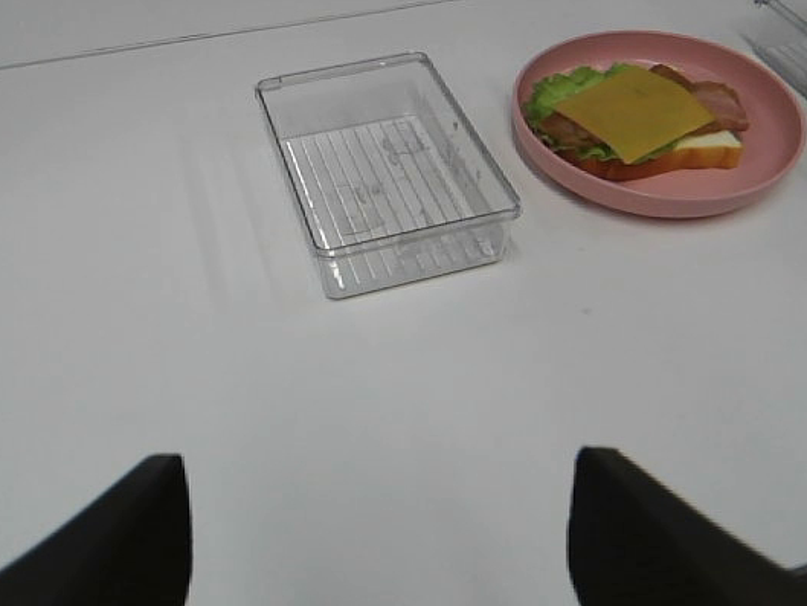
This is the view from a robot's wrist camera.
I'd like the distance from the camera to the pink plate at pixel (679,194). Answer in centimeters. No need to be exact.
53cm
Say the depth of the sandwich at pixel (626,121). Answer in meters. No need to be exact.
0.54m
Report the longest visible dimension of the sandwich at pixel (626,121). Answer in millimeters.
160mm
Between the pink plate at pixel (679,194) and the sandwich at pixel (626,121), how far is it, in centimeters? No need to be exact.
6cm
